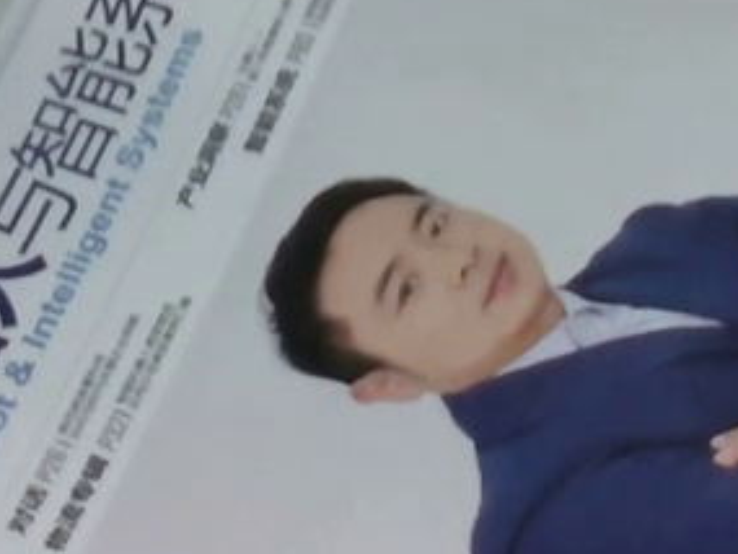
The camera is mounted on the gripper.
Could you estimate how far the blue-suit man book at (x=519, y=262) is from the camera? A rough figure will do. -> 13 inches
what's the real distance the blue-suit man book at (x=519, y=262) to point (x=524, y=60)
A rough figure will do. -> 2 inches
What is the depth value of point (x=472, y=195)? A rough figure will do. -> 14 inches
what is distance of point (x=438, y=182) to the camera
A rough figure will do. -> 14 inches
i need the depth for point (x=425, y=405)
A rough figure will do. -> 13 inches
